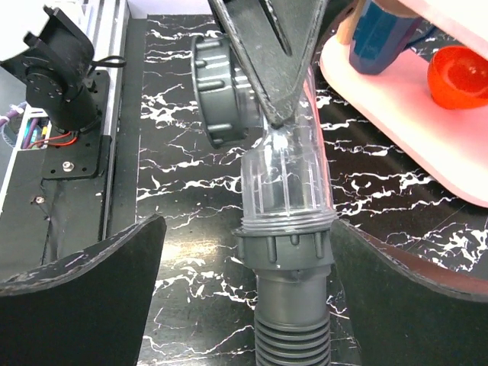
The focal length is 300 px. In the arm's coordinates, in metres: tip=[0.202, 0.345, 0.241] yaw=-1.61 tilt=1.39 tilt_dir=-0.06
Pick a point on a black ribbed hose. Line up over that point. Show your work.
Black ribbed hose: at (293, 343)
Spot straight below the gripper: (240, 238)
Offset right in the picture ≈ 0.029 m
Offset up in the picture ≈ -0.052 m
Picture right, in the arm's axes = (cos(yaw), sin(yaw)) = (cos(-1.61), sin(-1.61)) = (-0.039, -0.999)
Picture up, in the arm's axes = (-sin(yaw), cos(yaw)) = (0.999, -0.039)
Move = offset right × picture right + offset up × picture up = 0.029 × (-0.039, -0.999) + (-0.052) × (0.999, -0.039) = (-0.053, -0.027) m
Goal = tip + move = (0.202, 0.345) + (-0.053, -0.027) = (0.149, 0.318) m
Length of the move = √((-0.053)² + (-0.027)²) = 0.059 m
Lined up before moving (within 0.02 m)? 0.059 ≥ 0.02, so no
